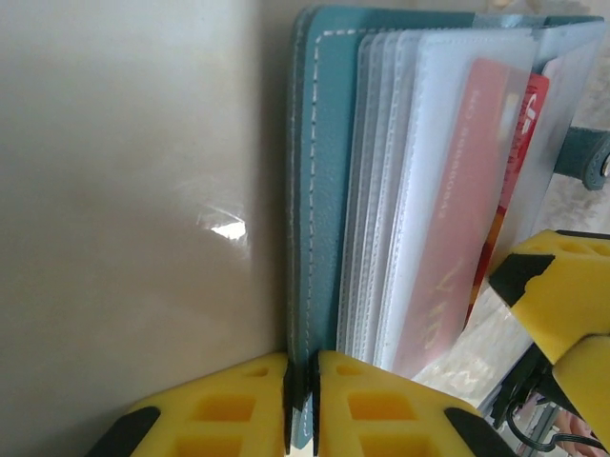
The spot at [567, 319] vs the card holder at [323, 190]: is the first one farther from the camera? Yep.
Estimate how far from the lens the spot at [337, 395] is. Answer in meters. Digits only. 0.067
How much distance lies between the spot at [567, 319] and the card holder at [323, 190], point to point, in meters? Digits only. 0.119
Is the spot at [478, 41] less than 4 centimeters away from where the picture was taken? Nope.
